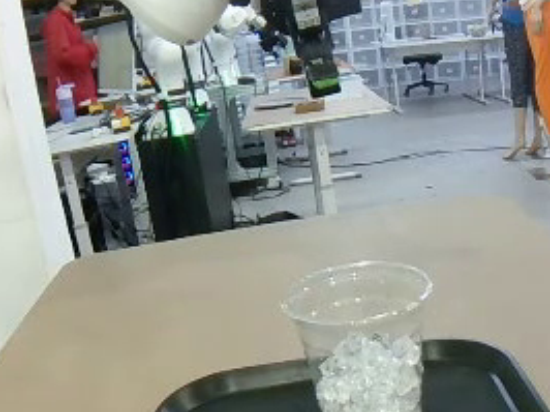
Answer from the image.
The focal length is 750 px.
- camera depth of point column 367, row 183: 15.0 feet
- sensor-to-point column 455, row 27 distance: 18.9 feet
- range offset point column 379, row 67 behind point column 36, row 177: 12.7 feet
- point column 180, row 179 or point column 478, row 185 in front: Point column 180, row 179
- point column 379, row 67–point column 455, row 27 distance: 2.3 feet
